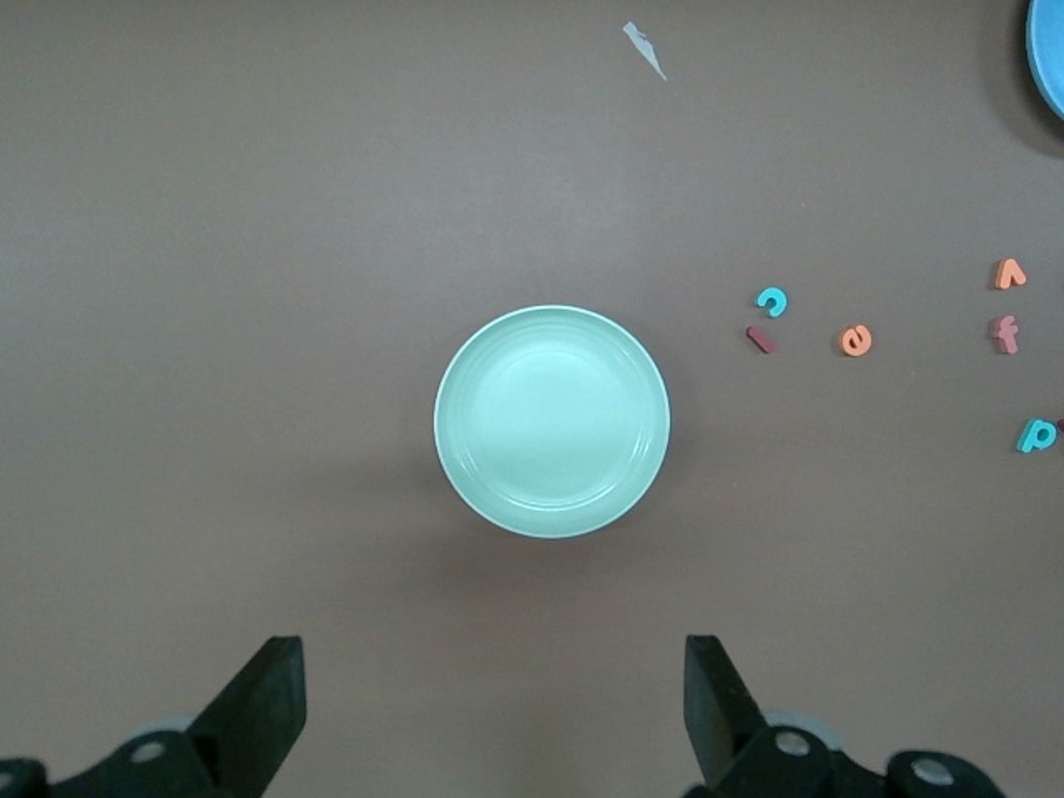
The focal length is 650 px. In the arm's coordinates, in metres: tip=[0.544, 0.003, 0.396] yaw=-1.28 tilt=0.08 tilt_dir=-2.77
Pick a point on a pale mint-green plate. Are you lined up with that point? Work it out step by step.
Pale mint-green plate: pixel (552, 399)
Where the gripper would land: (521, 401)
Offset right in the picture ≈ 0.026 m
Offset up in the picture ≈ 0.000 m
Picture right, in the arm's axes = (cos(yaw), sin(yaw)) = (cos(-1.28), sin(-1.28)) = (0.287, -0.958)
Picture up, in the arm's axes = (-sin(yaw), cos(yaw)) = (0.958, 0.287)
Move = offset right · picture right + offset up · picture up = 0.026 · (0.287, -0.958) + 0.000 · (0.958, 0.287) = (0.007, -0.025) m
New position = tip + move = (0.544, 0.003) + (0.007, -0.025) = (0.551, -0.022) m
Length of the move = √(0.007² + (-0.025)²) = 0.026 m
Lined up (within 0.02 m)? 0.026 ≥ 0.02, so no
